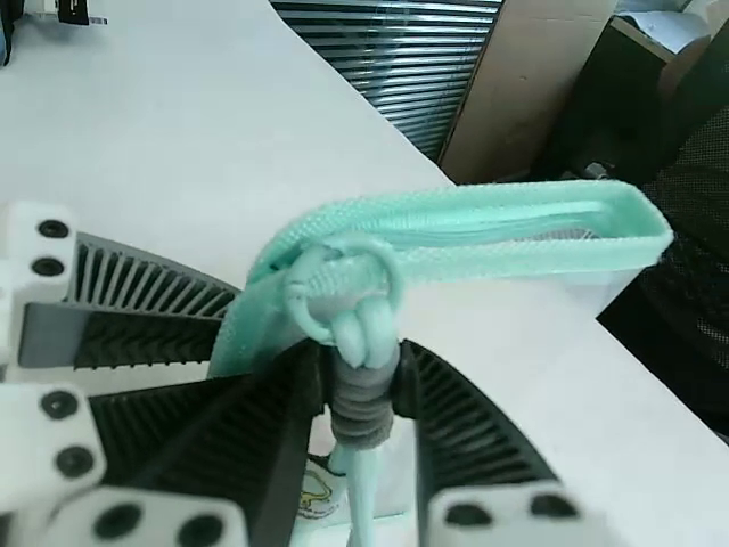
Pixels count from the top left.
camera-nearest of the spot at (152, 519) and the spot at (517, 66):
the spot at (152, 519)
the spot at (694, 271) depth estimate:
76.3 cm
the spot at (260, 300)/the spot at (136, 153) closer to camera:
the spot at (260, 300)
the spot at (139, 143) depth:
39.3 cm
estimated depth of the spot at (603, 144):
148.6 cm
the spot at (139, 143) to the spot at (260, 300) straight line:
32.7 cm
